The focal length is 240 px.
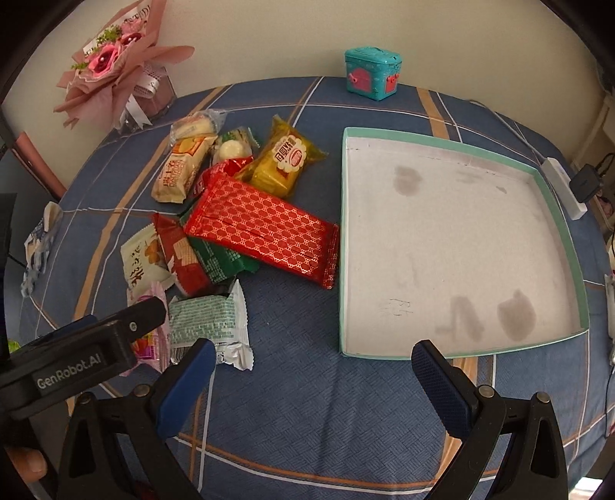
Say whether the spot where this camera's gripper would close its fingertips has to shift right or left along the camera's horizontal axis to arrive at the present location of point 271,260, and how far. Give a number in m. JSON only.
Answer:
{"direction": "left", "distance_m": 0.031}

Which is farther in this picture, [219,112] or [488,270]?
[219,112]

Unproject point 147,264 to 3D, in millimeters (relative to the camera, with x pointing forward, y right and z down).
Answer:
(194, -163, -7)

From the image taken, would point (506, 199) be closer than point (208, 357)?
No

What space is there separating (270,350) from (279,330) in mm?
17

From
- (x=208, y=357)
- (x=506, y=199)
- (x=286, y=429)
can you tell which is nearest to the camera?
(x=208, y=357)

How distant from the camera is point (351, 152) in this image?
0.815ft

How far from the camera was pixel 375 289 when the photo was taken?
18.6cm

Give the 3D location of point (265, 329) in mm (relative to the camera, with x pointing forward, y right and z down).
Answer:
(181, -37, 46)

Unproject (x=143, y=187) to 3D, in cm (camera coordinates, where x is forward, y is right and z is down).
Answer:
(27.1, -25.0, -12.4)

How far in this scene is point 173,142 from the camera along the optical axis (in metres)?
0.250

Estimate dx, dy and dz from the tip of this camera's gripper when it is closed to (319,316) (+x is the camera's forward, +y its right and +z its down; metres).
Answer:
(0.053, 0.005, -0.001)

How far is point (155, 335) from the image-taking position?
0.134 metres

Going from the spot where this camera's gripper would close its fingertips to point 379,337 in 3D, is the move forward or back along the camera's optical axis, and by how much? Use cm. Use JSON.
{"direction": "forward", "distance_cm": 4.1}

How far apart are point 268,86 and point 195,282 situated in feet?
1.400

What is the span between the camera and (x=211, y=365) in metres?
0.095

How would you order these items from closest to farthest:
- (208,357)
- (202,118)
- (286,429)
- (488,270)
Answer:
1. (208,357)
2. (286,429)
3. (488,270)
4. (202,118)

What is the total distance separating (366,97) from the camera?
313mm

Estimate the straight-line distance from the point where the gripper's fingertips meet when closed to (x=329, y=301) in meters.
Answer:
0.060

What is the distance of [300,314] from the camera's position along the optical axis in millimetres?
184

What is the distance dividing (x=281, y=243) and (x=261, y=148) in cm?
16.1

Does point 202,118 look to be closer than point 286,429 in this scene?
No

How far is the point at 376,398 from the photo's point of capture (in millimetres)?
152

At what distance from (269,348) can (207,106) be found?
46.3 cm

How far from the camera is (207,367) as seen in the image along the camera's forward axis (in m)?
0.091

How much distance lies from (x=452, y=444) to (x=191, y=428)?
0.217m

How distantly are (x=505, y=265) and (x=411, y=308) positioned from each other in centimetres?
12.3
